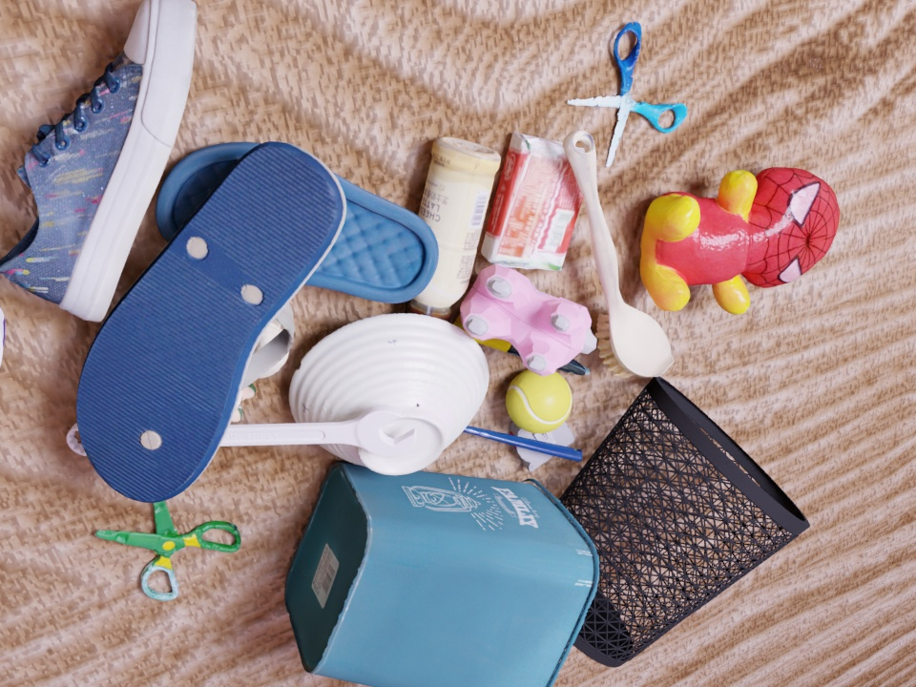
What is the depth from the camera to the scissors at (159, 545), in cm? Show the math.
Edge pixels: (143, 592), (232, 523)
Real size across the line of sight ≈ 10.0 cm
Apparent size = √((232 − 143)² + (592 − 523)²) = 113 px
Focal length ≈ 880 px
Depth = focal length × real size / apparent size = 880 × 10.0 / 113 = 77.9 cm
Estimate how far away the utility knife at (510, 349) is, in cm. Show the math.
Edge pixels: (454, 324), (589, 369)
Real size across the line of sight ≈ 13.8 cm
Apparent size = √((589 − 454)² + (369 − 324)²) = 142 px
Depth = focal length × real size / apparent size = 880 × 13.8 / 142 = 85.5 cm
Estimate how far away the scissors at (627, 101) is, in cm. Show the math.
Edge pixels: (620, 28), (677, 128)
Real size across the line of sight ≈ 10.4 cm
Apparent size = √((677 − 620)² + (128 − 28)²) = 115 px
Depth = focal length × real size / apparent size = 880 × 10.4 / 115 = 79.6 cm
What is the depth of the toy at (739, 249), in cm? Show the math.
Edge pixels: (640, 274), (839, 208)
Real size across the line of sight ≈ 20.7 cm
Apparent size = √((839 − 640)² + (274 − 208)²) = 210 px
Depth = focal length × real size / apparent size = 880 × 20.7 / 210 = 86.7 cm
